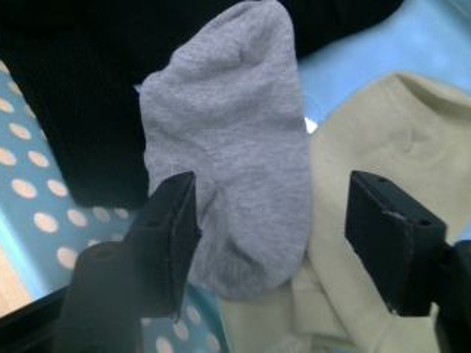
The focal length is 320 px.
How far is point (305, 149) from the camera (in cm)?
15.4
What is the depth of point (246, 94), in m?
0.145
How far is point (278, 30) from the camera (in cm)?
14.3
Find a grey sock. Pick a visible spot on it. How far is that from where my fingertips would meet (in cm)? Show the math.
Where the fingertips would meet: at (269, 194), depth ≈ 11.2 cm
Grey sock: at (221, 105), depth ≈ 14.8 cm
Ahead = object depth − fingertip depth = 14.8 − 11.2 = 3.6 cm
Right of the fingertips ≈ -1.9 cm
Down from the fingertips ≈ -3.9 cm
Straight-line distance = √(ahead² + right² + down²) = √(3.6² + (-1.9)² + (-3.9)²) = 5.6 cm
